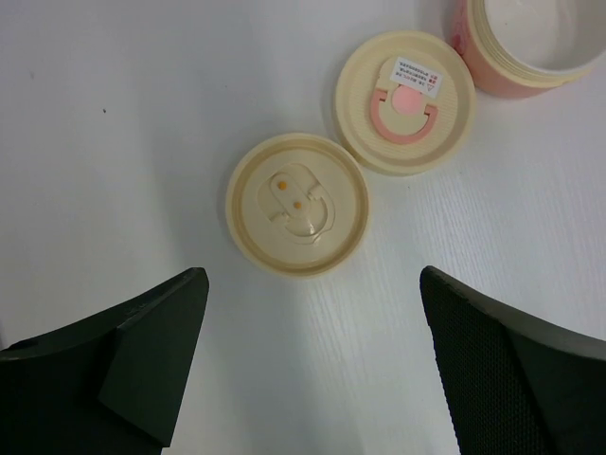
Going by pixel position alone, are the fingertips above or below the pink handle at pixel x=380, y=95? below
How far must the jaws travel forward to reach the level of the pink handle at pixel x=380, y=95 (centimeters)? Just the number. 19.0
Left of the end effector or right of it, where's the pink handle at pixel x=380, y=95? right
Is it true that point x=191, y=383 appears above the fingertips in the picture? no
